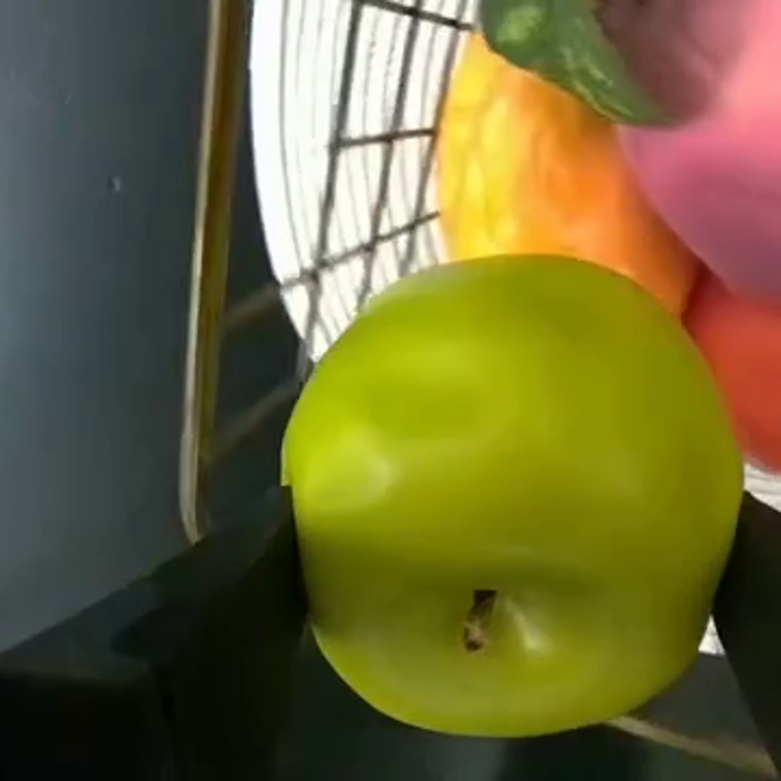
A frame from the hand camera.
How wide is the green apple seen at (513, 458) from the gripper's point of view? (in millimetres)
Probably around 59 mm.

I'd like the distance from the camera to the green apple seen at (513, 458). (in millimetres)
82 mm.

